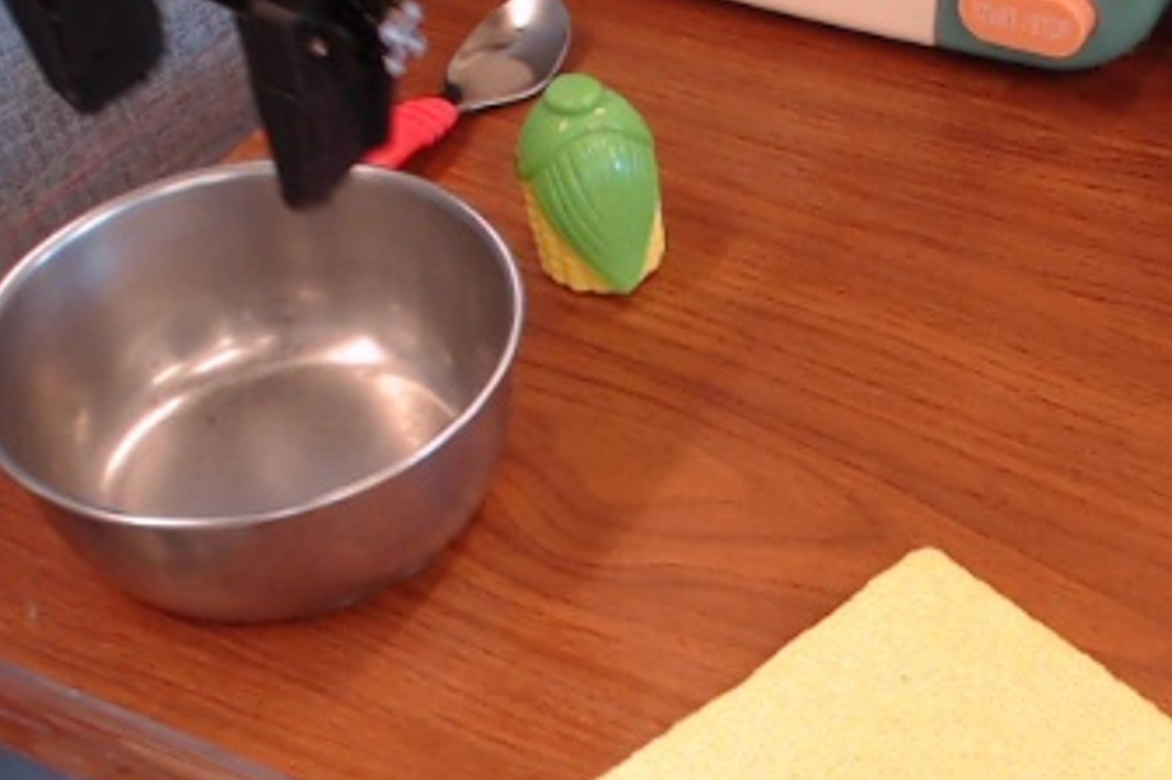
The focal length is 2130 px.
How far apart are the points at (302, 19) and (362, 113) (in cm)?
4.4
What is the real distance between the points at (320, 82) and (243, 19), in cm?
1.7
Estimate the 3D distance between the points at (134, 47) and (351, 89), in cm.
5.8
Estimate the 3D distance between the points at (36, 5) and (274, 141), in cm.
5.5
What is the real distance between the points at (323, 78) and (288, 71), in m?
0.006
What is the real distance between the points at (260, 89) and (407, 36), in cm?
2.9
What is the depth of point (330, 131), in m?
0.409
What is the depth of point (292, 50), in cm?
37.7
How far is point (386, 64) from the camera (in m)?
0.384
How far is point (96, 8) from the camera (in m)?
0.421
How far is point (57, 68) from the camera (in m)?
0.421
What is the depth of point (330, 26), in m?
0.381
